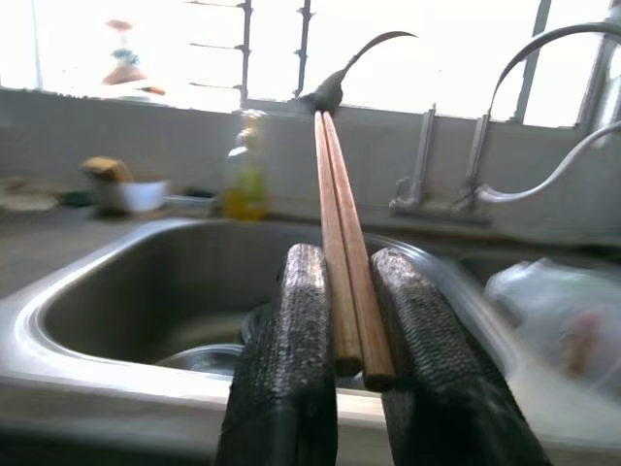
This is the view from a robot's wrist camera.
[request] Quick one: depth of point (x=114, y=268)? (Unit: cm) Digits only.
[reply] 50
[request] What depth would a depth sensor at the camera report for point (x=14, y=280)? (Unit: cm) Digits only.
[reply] 40
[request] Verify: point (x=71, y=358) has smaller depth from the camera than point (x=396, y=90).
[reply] yes
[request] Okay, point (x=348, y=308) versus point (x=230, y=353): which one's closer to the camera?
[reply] point (x=348, y=308)
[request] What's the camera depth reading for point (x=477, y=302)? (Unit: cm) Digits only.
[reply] 47
